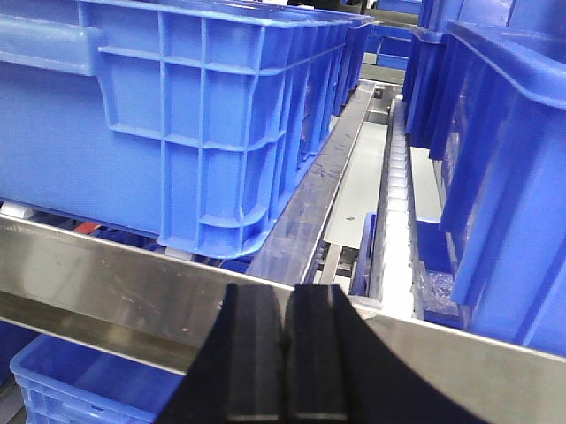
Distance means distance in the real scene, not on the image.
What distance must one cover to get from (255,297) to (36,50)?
237 mm

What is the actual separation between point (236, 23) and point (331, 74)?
0.307 metres

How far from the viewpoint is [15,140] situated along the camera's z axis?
1.028ft

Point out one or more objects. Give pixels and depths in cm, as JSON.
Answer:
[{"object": "blue bin", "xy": [195, 115], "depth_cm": 26.4}, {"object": "rail", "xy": [97, 274], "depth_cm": 30.3}]

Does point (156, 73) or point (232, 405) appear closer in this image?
point (232, 405)

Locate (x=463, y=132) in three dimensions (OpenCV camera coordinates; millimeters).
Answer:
(155, -58, 377)

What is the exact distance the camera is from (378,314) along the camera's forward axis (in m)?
0.255

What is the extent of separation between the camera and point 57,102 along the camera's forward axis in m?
0.287

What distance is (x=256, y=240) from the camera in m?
0.329

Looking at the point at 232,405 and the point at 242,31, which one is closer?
the point at 232,405

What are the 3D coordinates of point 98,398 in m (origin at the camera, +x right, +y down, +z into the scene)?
(-0.270, 0.292, 0.653)

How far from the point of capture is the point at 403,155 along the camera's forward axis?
661 mm

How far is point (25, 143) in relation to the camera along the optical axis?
312 mm

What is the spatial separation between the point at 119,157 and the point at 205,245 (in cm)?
8.2

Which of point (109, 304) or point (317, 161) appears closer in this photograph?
point (109, 304)

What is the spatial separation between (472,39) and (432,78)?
30.6cm

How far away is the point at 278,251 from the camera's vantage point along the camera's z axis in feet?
1.075

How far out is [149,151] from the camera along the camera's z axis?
11.17 inches
